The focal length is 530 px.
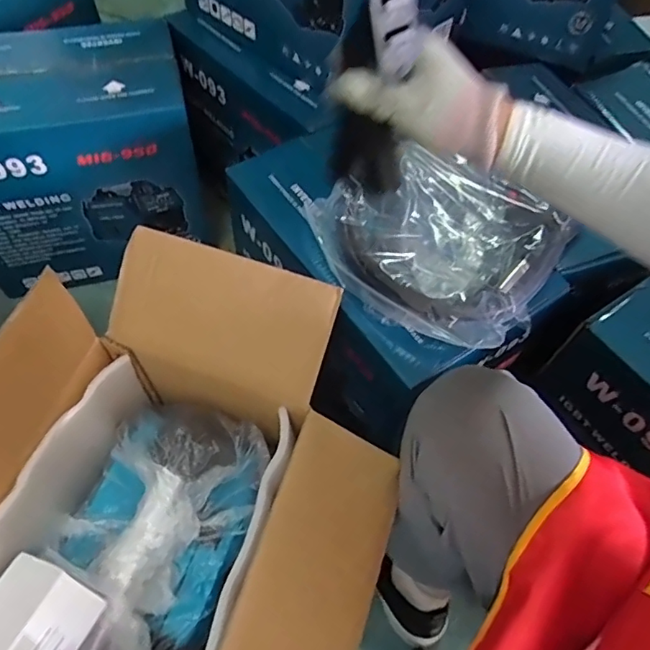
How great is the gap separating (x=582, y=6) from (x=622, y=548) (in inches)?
28.83

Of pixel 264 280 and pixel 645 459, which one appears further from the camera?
pixel 645 459

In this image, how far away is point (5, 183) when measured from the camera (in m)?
0.798

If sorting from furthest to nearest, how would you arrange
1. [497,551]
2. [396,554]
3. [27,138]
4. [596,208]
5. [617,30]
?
1. [617,30]
2. [27,138]
3. [396,554]
4. [497,551]
5. [596,208]

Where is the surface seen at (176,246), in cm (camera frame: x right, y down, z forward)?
(-14.8, -7.8, 52.7)

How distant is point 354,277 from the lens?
590 millimetres

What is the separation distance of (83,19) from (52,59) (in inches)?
11.86

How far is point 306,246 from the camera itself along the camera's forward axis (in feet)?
2.087

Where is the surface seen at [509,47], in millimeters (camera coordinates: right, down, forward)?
(305, -458, 875)

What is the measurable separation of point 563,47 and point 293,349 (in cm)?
68.7

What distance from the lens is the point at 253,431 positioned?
572 mm

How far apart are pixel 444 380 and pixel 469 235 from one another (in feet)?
0.689

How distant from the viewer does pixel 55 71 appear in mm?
801

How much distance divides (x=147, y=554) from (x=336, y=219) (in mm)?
401

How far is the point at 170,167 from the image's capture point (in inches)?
33.65

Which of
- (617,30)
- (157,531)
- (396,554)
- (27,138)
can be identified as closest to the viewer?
(157,531)

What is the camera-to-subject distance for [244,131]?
0.908 metres

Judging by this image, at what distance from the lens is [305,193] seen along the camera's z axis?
68.2 cm

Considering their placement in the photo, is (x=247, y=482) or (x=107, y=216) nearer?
(x=247, y=482)

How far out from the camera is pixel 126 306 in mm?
538

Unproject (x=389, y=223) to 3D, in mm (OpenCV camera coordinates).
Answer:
(74, -118, 613)

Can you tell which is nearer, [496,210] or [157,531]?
[157,531]
